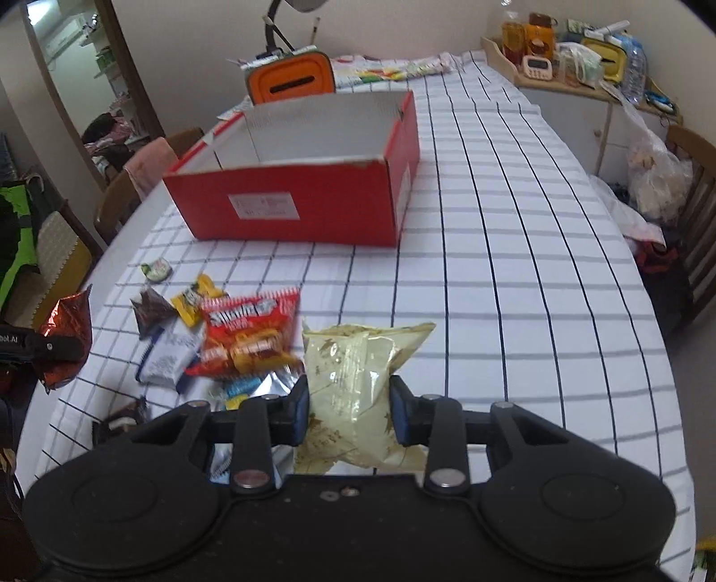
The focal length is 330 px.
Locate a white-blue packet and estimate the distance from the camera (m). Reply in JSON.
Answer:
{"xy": [167, 353], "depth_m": 0.288}

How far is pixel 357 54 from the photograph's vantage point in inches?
34.30

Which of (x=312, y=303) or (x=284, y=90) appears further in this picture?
(x=284, y=90)

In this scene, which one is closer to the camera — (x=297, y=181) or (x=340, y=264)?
(x=297, y=181)

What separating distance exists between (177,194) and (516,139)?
519 millimetres

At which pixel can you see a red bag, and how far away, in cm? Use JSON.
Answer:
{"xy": [249, 334], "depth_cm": 26.3}

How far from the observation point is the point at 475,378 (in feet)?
0.79

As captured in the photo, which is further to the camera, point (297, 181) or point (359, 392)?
point (297, 181)

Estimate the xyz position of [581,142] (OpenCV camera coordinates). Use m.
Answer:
(0.634, -0.448, 0.675)

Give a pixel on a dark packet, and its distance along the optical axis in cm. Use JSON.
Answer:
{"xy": [149, 310], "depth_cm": 31.1}

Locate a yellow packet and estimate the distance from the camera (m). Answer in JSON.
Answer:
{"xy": [194, 297], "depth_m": 0.322}

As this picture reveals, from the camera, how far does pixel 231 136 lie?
1.453ft

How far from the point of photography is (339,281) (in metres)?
0.33

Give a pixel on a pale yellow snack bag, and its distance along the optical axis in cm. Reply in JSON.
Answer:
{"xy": [358, 381], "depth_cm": 12.8}

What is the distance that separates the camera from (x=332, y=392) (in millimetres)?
127

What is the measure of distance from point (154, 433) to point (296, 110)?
1.626ft

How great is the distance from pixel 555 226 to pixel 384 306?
0.23m

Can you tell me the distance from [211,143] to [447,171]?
0.33 meters

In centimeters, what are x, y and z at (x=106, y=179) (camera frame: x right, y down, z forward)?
(-249.1, -127.0, 253.7)

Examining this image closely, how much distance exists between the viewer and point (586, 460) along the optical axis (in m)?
0.05

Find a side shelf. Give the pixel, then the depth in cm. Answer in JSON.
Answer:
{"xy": [561, 86], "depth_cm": 58.4}

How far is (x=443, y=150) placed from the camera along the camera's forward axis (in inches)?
18.10

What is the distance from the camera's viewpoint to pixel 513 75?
591 millimetres
